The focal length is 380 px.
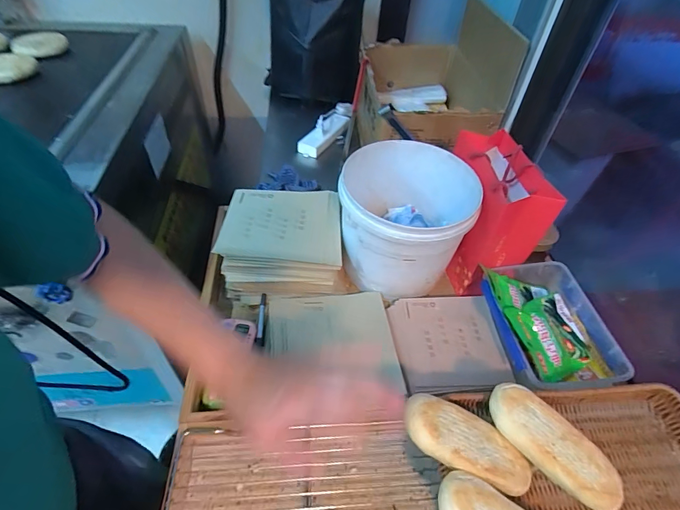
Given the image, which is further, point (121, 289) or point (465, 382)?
point (465, 382)

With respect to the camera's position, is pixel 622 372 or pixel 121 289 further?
pixel 622 372

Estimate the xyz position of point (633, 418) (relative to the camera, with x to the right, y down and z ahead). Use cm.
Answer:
(37.5, 21.0, 48.0)

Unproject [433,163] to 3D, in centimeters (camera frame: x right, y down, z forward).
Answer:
(16.0, -15.8, 64.6)

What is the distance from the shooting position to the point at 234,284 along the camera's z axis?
2.000 ft

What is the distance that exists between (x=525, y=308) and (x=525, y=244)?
100mm

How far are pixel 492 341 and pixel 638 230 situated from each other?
176.4cm

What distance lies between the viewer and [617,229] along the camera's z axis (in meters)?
1.878

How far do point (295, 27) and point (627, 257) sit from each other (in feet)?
6.253

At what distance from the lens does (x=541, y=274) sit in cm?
64.8

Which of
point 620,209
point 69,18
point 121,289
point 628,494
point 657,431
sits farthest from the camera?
point 620,209

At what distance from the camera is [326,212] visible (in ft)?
2.195

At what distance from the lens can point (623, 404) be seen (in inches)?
19.46

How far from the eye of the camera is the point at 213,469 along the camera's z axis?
18.06 inches

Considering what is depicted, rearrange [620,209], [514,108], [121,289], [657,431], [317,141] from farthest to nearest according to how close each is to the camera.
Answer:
[620,209] > [317,141] > [514,108] > [657,431] > [121,289]

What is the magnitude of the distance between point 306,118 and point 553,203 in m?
0.833

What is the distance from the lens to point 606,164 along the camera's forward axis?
177.8cm

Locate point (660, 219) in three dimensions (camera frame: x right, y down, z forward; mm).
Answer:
(1525, -171, 1785)

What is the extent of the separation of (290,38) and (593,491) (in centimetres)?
116.4

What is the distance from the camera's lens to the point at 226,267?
586 mm

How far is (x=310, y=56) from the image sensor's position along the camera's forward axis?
1049 mm

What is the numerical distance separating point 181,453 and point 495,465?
0.346 metres

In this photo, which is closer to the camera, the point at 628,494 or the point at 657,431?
the point at 628,494
